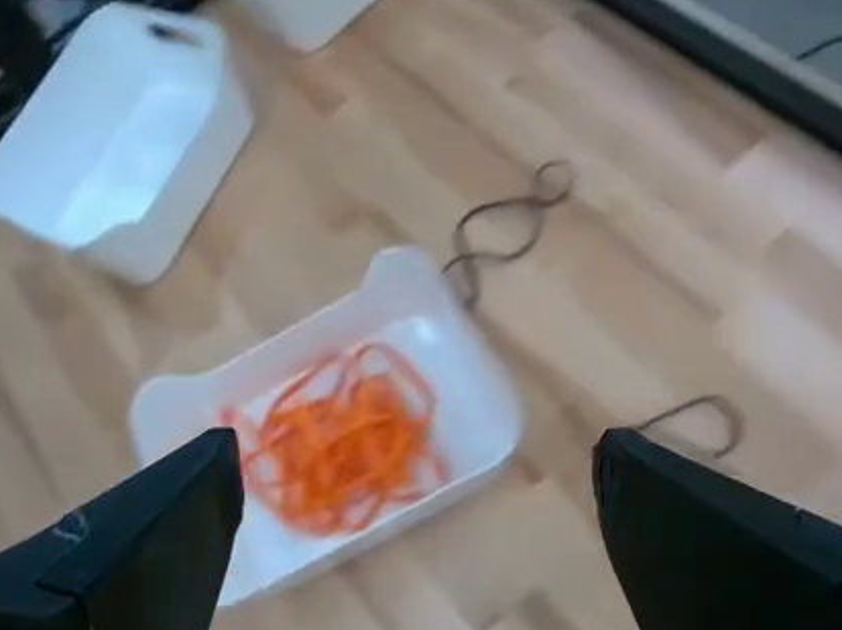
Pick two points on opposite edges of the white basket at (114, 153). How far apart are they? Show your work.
Physical size ≈ 15.7 cm
Edges: (40, 82), (214, 188)
Apparent size = √((214 − 40)² + (188 − 82)²) = 204 px
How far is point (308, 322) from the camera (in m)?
0.407
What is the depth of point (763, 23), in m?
1.405
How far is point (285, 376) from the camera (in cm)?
44.2
